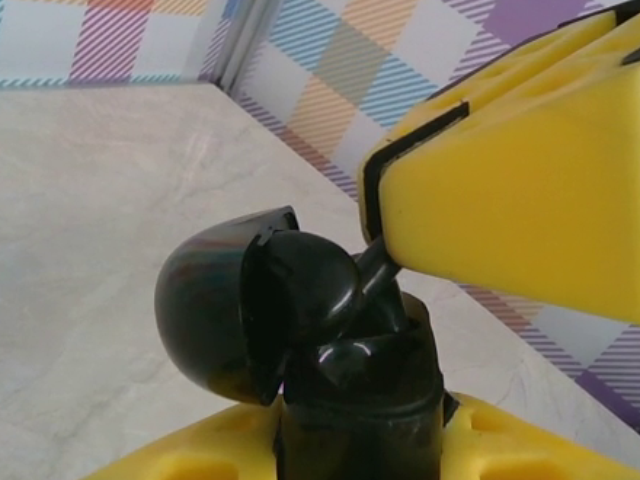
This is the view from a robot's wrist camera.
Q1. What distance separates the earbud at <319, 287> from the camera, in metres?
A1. 0.072 metres

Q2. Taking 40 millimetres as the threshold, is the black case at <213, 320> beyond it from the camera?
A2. Yep

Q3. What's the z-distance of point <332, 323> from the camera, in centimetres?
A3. 7.1 centimetres

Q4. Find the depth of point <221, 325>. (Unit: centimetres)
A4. 6.8 centimetres

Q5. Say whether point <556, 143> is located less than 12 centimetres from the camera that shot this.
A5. Yep

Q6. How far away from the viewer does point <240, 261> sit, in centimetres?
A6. 7.0 centimetres

